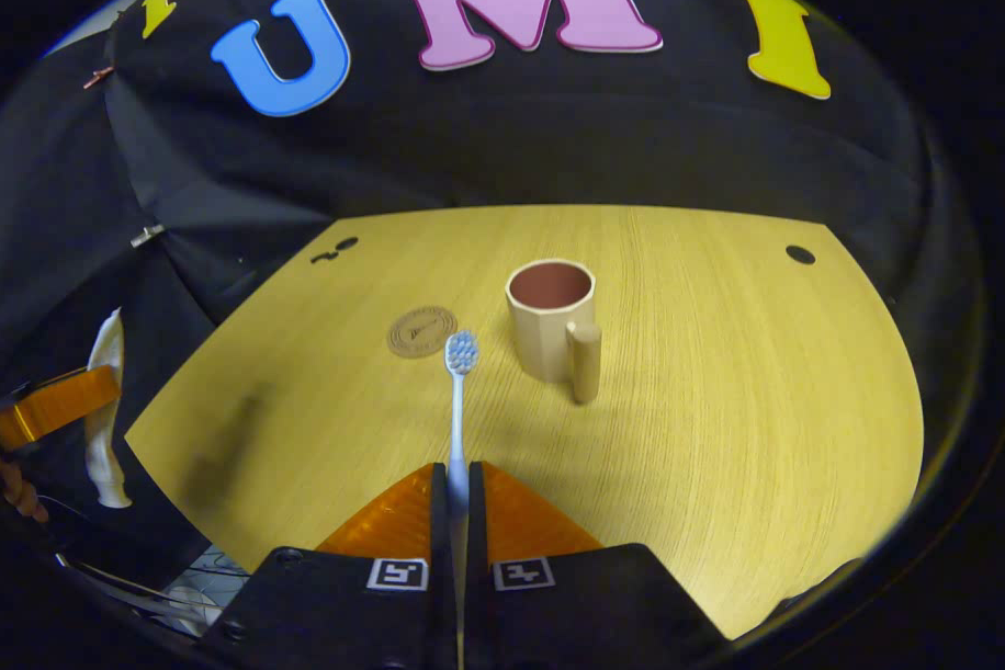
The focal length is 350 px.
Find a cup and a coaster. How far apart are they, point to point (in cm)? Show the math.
Cup: pixel (549, 320), depth: about 26.5 cm
Coaster: pixel (420, 331), depth: about 42.6 cm
Difference in the image plane: about 11.5 cm
Depth difference = 42.6 - 26.5 = 16.1 cm
Total distance = sqrt(difference in the image plane^2 + depth difference^2) = sqrt(11.5^2 + 16.1^2) = 19.8 cm
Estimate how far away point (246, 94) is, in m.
0.48
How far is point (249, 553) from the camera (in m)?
0.22
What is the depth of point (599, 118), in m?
0.41
